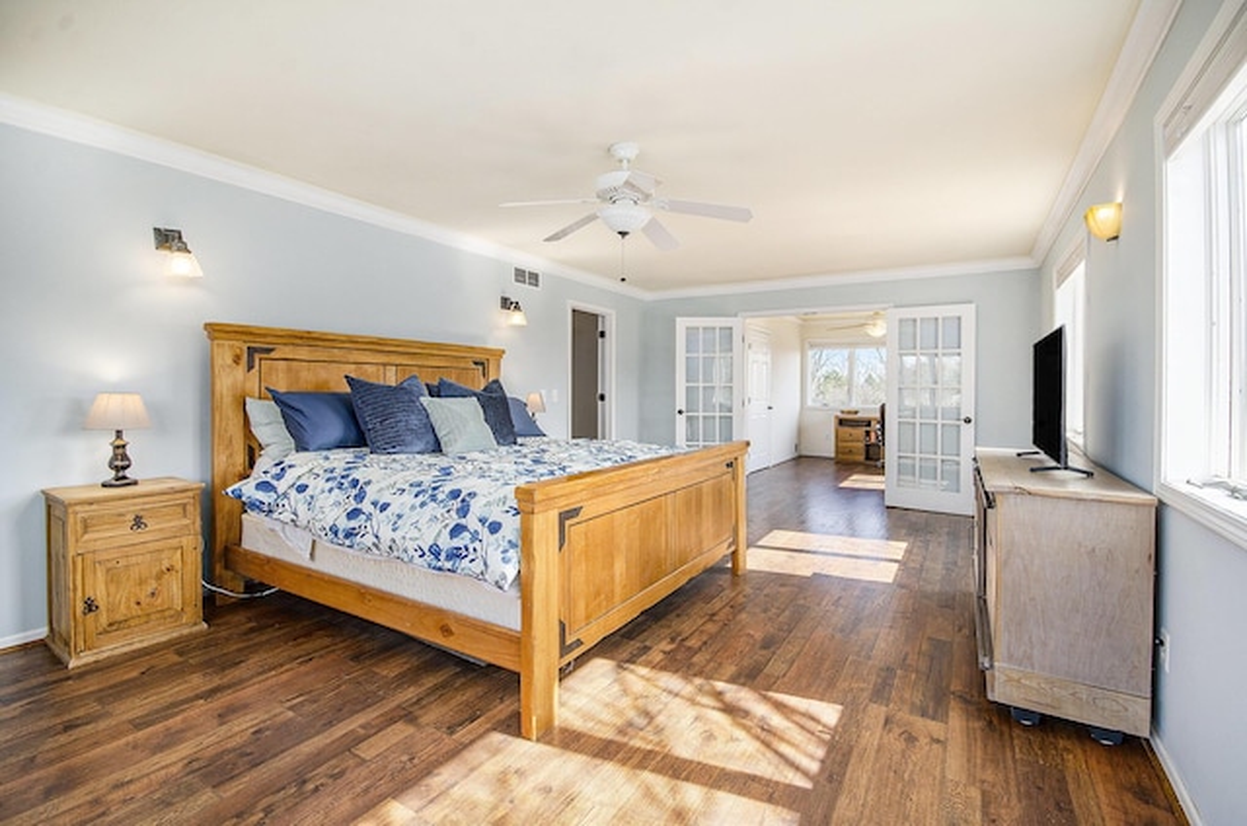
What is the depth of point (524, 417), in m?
4.480
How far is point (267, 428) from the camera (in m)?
3.283
